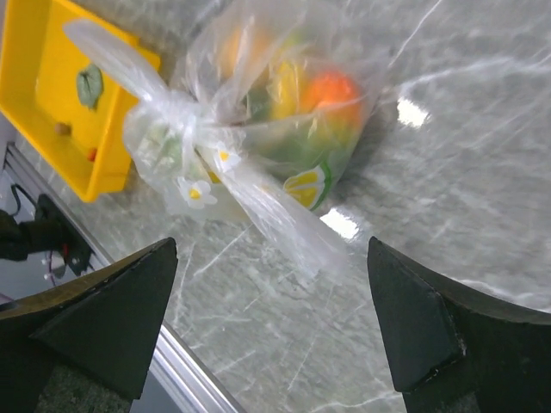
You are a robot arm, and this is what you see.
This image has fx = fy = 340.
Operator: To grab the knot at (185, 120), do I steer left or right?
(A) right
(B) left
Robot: (B) left
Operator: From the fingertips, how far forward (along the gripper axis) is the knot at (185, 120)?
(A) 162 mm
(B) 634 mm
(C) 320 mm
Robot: (A) 162 mm
